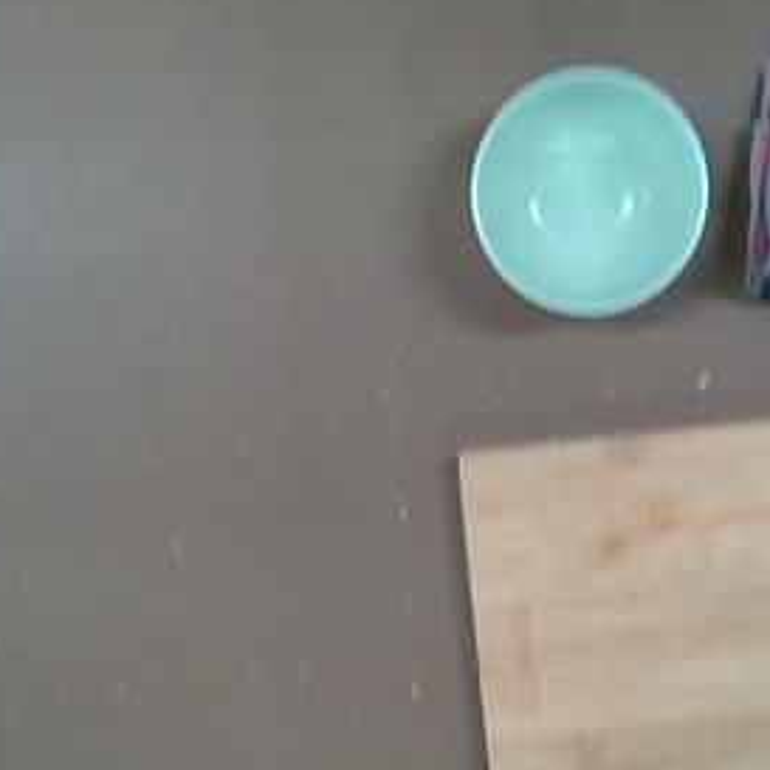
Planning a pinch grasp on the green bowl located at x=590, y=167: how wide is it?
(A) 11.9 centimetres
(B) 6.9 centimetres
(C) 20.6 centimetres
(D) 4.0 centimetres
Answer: A
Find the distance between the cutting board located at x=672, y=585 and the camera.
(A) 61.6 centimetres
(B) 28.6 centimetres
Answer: A
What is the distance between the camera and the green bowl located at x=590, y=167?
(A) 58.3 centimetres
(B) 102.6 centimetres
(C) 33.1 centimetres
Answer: A
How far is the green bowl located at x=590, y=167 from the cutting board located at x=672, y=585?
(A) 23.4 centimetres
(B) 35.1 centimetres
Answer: A
